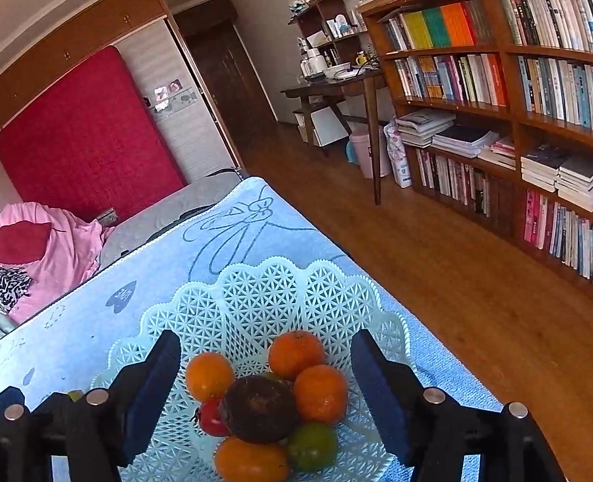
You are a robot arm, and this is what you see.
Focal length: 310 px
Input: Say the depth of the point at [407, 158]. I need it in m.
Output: 1.75 meters
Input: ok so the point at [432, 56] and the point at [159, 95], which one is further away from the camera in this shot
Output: the point at [159, 95]
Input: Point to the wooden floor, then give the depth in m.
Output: [442, 279], 1.17 meters
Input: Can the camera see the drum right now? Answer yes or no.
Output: no
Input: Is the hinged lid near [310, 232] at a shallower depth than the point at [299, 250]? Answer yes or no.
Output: I don't see the hinged lid anywhere in the frame.
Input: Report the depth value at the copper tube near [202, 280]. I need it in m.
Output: There isn't a copper tube in this view.
